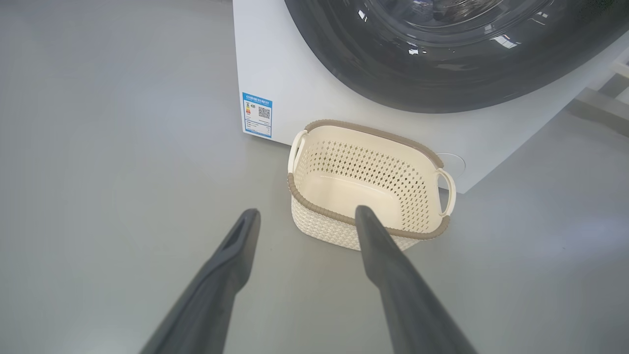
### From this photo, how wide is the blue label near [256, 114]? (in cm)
6.6 cm

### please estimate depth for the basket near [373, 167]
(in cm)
54.3 cm

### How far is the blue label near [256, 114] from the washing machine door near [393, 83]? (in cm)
28.7 cm

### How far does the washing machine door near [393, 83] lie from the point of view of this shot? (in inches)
14.4 in

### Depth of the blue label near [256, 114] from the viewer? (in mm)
516 mm

